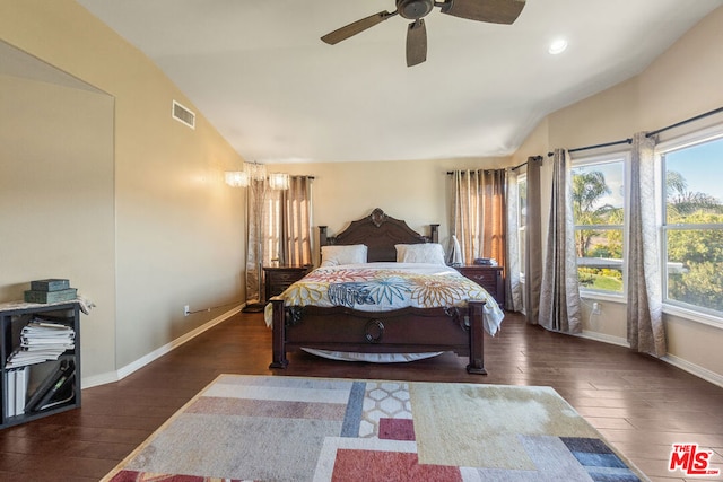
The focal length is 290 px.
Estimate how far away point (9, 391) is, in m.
1.825
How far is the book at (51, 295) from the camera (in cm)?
194.8
